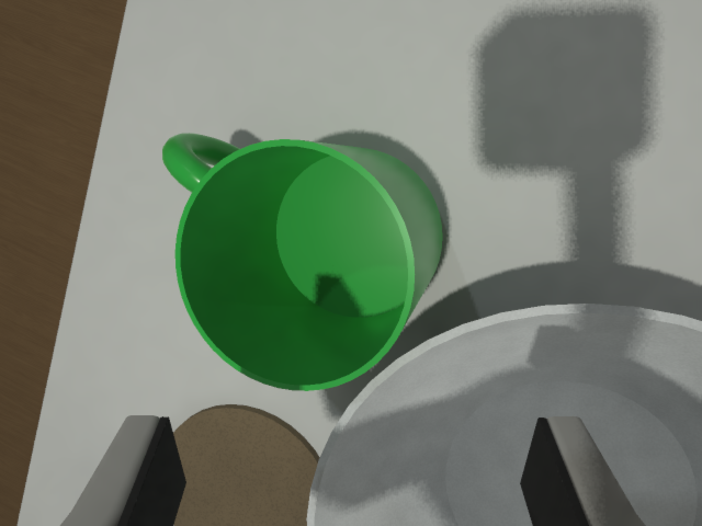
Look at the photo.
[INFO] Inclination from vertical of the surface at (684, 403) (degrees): 43 deg
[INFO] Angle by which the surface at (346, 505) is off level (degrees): 54 deg
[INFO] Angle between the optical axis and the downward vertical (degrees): 19 deg
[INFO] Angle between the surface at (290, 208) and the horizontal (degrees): 0 deg
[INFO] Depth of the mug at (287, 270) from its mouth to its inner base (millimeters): 71 millimeters
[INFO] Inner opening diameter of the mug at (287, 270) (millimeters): 68 millimeters
